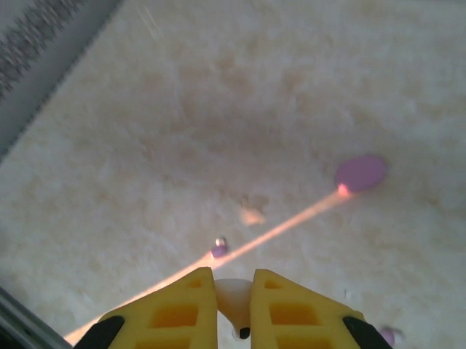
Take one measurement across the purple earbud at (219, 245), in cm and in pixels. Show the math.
True size ≈ 2.6 cm
Opposite edges: (219, 237), (219, 257)
Size in the image = 257 - 237 = 20 px
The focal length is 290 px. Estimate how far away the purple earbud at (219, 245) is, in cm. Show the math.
Distance from the camera = focal length * true size / size in the image = 290 * 2.6 / 20 = 37.7 cm
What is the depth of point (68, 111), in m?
0.580
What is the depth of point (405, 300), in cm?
31.1
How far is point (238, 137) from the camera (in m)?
0.450
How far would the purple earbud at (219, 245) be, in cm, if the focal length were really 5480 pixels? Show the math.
Distance from the camera = focal length * true size / size in the image = 5480 * 2.6 / 20 = 712.4 cm
